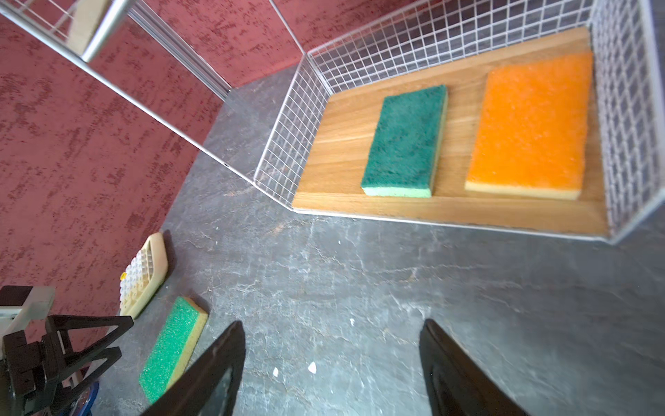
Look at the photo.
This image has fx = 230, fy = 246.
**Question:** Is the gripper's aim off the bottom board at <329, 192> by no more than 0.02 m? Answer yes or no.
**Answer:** No.

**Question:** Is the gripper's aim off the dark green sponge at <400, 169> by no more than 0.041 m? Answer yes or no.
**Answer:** No.

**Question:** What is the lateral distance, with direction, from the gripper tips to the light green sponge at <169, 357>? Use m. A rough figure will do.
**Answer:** Left: 0.22 m.

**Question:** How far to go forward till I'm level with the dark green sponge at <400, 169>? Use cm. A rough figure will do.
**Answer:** 16 cm.

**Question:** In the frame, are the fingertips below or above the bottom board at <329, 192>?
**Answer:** Below.

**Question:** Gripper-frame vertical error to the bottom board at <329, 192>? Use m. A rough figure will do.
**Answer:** Down: 0.04 m.

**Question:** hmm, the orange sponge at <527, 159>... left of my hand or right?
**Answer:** Right.

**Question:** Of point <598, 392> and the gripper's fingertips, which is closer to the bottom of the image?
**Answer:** Point <598, 392>.

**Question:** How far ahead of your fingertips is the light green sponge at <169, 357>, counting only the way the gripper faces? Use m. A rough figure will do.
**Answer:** 0.14 m.

